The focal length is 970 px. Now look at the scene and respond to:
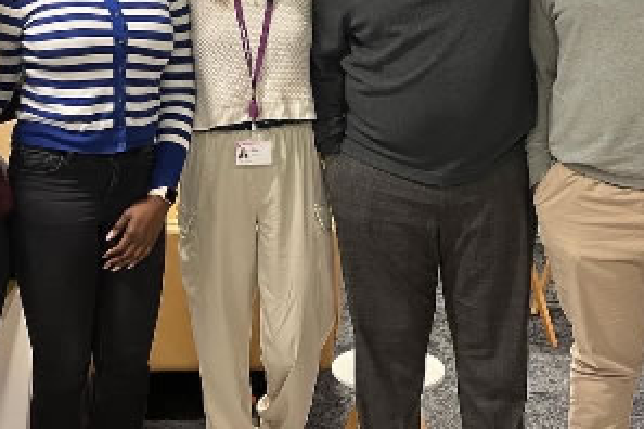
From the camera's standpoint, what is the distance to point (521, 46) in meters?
2.18

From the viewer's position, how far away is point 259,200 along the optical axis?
2334 millimetres

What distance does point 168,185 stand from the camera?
217cm

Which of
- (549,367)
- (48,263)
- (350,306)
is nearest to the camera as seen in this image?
(48,263)

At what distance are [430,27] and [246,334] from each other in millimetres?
896

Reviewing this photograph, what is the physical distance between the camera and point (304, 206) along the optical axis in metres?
2.35

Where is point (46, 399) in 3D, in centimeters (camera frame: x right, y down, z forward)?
(-61, 40, 217)

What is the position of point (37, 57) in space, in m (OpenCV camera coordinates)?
(-0.59, -0.33, 1.98)

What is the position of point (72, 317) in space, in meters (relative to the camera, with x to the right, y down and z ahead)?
(-0.53, 0.22, 2.09)

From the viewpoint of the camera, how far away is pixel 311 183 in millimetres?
2351

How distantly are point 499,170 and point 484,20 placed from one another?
34cm

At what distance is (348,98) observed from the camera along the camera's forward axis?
2.31 m

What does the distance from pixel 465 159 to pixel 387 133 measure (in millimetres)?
187

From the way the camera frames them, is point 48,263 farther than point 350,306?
No

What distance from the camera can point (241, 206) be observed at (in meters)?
2.33

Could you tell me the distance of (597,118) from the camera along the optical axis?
208 centimetres

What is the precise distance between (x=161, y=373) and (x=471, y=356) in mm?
1615

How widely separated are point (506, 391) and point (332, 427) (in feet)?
3.36

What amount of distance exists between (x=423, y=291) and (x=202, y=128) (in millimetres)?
656

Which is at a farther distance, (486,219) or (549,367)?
(549,367)

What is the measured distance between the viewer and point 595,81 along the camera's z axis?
206 centimetres

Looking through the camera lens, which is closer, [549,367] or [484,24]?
[484,24]

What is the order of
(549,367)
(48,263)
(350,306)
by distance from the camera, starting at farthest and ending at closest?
(549,367)
(350,306)
(48,263)
